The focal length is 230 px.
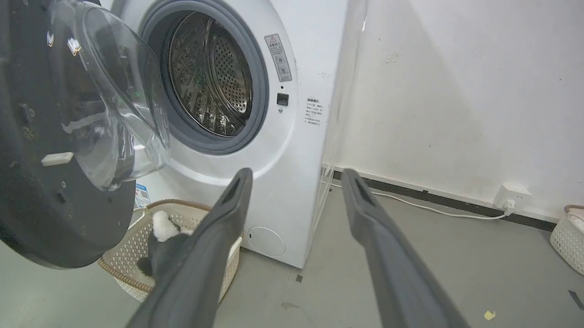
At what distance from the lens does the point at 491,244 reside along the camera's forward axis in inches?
29.94

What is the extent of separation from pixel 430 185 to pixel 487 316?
1.582 feet

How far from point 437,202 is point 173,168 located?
1003mm

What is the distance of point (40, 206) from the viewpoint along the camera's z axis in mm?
195

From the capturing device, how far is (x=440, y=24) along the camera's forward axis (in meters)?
0.68

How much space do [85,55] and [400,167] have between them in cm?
98.0

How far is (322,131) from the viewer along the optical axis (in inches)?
16.11

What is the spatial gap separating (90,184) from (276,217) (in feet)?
1.22

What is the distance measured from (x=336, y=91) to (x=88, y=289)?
2.487ft

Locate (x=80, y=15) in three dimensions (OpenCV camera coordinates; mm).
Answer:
(-243, -169, 245)

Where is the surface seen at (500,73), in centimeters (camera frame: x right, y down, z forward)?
(67.4, -28.2, 68.5)

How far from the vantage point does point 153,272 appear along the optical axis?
51.6 centimetres

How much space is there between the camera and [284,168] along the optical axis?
0.47m

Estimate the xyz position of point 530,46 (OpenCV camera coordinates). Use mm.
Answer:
(724, -345, 628)

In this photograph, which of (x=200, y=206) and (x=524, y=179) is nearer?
(x=200, y=206)

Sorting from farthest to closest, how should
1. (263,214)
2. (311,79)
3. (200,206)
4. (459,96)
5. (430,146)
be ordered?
(430,146) → (459,96) → (200,206) → (263,214) → (311,79)

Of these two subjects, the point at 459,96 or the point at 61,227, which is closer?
the point at 61,227

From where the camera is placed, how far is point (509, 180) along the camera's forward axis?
0.81m

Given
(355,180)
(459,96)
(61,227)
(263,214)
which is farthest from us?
(459,96)

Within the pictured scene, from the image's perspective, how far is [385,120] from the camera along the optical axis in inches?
33.93

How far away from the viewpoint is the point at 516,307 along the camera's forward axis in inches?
22.30

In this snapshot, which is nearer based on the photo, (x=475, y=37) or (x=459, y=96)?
(x=475, y=37)

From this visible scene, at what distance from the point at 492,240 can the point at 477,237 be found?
0.05 metres
